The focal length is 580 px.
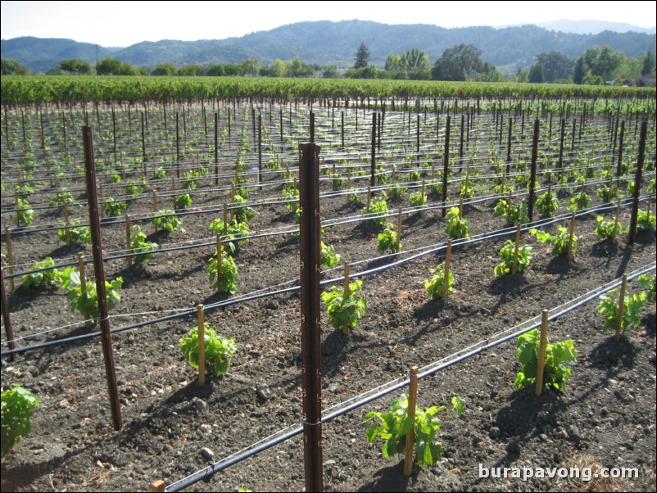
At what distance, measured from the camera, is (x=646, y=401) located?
5.73 m

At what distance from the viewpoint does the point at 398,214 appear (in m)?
10.4

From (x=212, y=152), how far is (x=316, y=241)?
2094cm

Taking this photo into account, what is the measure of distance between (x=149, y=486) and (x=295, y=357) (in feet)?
8.15

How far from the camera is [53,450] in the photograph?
15.6 ft

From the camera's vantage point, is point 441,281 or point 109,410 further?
point 441,281

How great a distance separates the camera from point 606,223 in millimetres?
11133

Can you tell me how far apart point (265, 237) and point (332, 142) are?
615 inches

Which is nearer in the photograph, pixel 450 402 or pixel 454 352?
pixel 450 402

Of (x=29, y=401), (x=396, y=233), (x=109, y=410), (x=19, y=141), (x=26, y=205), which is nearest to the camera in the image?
(x=29, y=401)

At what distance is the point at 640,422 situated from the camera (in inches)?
210

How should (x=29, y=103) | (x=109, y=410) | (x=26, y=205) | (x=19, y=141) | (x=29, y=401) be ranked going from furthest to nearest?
(x=29, y=103) → (x=19, y=141) → (x=26, y=205) → (x=109, y=410) → (x=29, y=401)

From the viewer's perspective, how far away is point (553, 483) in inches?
178

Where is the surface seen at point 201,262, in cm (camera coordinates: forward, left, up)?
(1016, 223, -28)

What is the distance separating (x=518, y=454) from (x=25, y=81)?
2074 inches

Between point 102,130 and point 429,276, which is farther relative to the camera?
point 102,130

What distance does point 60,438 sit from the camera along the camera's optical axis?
4.94m

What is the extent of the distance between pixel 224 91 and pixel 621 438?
51794mm

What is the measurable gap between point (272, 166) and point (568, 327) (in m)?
13.7

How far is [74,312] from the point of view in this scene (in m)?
8.06

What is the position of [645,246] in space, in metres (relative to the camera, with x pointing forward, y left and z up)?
(11.09, -6.06, -0.01)

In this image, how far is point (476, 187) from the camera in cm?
1648

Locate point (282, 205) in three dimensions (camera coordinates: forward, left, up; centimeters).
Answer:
(1462, 117, 102)
